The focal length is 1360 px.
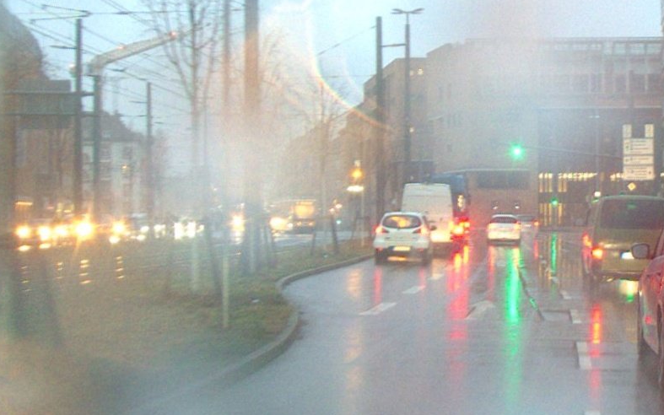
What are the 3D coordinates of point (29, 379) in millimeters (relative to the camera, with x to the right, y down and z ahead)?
(-2259, 1223, 10497)

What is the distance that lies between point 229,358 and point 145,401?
2996 mm

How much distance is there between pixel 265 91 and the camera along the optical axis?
110ft

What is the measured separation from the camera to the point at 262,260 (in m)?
30.2

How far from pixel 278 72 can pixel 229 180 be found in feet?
59.7

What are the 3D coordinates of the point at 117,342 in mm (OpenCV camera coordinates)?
(-2275, 1382, 14880)

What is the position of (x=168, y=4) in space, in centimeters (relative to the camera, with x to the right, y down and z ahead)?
(-253, -301, 2148)

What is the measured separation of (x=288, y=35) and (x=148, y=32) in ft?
40.0

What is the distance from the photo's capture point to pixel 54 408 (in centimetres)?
970

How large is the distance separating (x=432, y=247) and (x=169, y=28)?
21.9m

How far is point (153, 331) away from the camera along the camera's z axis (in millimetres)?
16309

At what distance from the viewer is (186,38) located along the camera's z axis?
21.4 m

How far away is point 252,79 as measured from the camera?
30308 mm

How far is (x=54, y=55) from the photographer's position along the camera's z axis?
10.5m

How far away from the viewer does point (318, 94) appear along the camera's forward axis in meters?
44.9

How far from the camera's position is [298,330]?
1592cm

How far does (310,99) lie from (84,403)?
34.9 metres
